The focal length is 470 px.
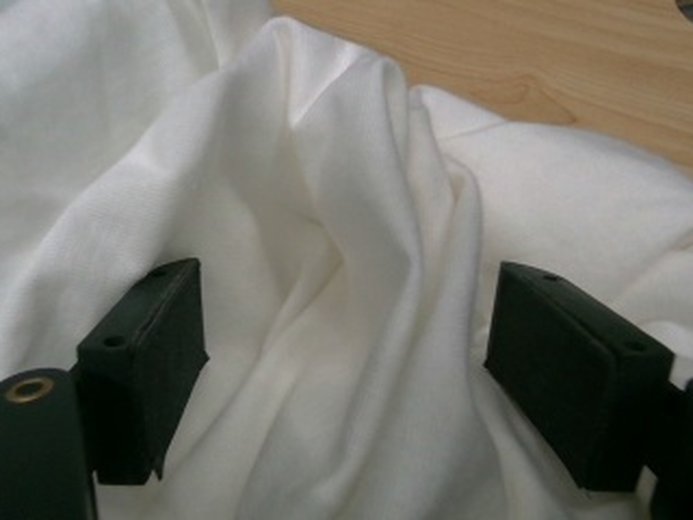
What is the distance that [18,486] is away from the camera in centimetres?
4.5

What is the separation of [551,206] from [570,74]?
107 mm

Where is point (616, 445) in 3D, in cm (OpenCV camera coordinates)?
(3.9, 2.7, 7.1)

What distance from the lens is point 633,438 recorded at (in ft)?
0.233

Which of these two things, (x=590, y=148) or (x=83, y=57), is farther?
(x=590, y=148)

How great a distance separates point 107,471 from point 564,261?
3.54 inches

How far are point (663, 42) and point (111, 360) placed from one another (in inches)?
9.13

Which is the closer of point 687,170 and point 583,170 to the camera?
point 583,170

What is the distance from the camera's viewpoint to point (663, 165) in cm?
11.6

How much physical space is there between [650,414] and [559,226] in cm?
5.0

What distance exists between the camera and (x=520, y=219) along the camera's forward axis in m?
0.103

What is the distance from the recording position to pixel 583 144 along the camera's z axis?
11.9 cm

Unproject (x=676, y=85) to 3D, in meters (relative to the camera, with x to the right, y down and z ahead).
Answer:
(0.123, -0.065, 0.187)

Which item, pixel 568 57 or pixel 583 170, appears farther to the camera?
pixel 568 57

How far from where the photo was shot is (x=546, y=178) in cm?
11.5

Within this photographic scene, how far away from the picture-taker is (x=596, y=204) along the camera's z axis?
11.1 centimetres

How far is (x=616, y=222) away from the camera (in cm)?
10.9
